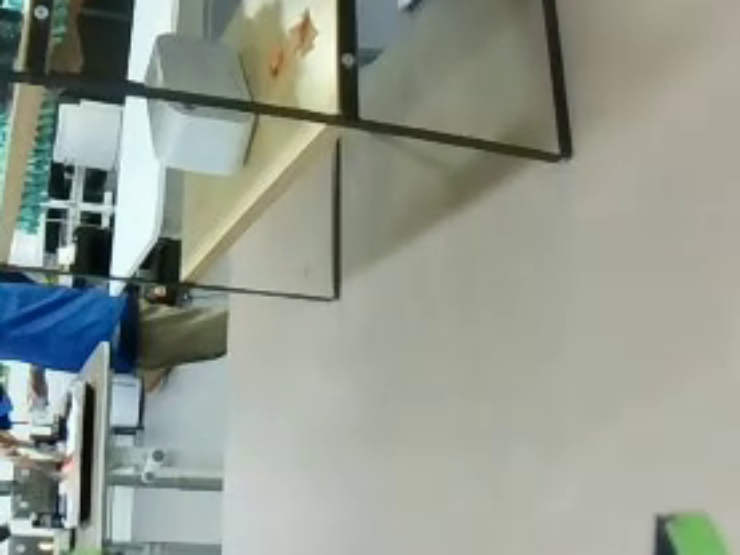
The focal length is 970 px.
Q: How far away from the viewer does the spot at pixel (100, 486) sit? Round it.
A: 2.28 m
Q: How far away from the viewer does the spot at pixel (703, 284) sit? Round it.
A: 0.50 m
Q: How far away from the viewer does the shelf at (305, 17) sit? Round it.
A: 0.60 m
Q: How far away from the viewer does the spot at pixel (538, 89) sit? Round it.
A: 0.66 m
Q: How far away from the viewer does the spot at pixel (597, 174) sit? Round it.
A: 0.60 m
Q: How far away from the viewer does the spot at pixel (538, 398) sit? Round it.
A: 0.63 m
